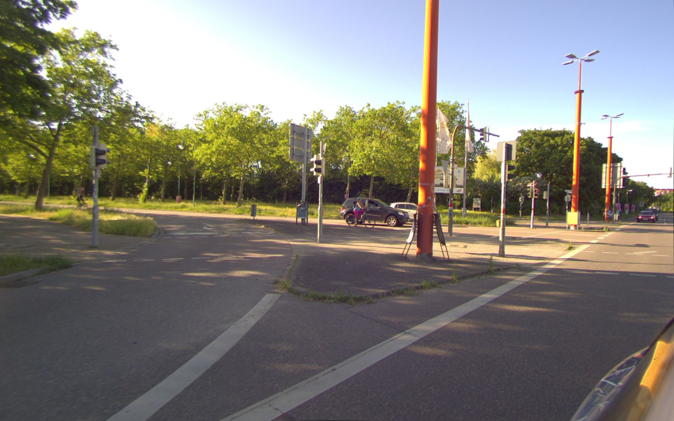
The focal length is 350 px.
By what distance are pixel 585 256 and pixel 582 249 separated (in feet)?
7.48

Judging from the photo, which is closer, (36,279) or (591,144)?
(36,279)

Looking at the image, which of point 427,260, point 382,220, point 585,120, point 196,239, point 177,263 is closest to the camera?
point 177,263

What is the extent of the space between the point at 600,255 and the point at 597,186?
2255 inches

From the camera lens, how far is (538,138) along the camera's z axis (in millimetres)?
56088

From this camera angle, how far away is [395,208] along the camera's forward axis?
2233 cm

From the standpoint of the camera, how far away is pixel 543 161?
2137 inches

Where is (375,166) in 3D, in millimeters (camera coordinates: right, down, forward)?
(3886, -3484, 31600)

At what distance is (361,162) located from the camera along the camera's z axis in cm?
3020

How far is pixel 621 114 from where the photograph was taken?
4256 centimetres

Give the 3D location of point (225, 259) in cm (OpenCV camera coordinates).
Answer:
(-267, 128, 872)

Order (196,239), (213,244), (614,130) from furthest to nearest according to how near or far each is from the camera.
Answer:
(614,130) > (196,239) > (213,244)

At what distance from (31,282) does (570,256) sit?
1352cm

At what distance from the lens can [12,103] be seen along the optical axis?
1184 cm

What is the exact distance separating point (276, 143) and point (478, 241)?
133 ft

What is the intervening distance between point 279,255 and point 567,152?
54827 mm

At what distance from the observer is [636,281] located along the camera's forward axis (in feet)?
23.9

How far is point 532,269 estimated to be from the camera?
8530mm

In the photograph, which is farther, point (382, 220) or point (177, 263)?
point (382, 220)

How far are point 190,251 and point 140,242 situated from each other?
306 cm

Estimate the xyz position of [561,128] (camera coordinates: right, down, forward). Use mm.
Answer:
(37233, -12252, 56660)

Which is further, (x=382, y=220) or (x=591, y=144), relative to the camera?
(x=591, y=144)

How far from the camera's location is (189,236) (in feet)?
44.0
